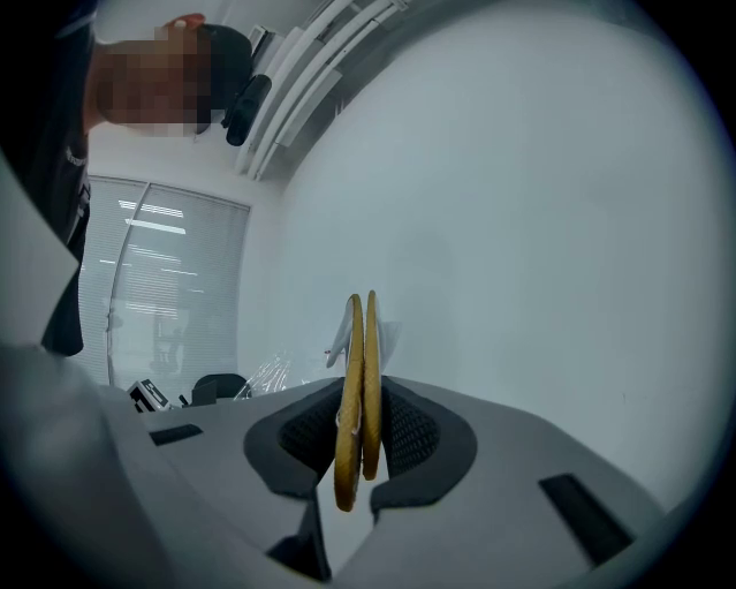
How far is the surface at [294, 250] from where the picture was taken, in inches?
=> 42.9 inches
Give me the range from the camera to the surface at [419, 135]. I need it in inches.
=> 17.6 inches
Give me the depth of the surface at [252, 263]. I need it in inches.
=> 55.1 inches
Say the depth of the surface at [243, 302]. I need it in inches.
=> 51.0 inches
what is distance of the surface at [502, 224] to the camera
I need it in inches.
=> 11.6 inches
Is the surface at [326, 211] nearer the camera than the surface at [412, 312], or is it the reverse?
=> the surface at [412, 312]
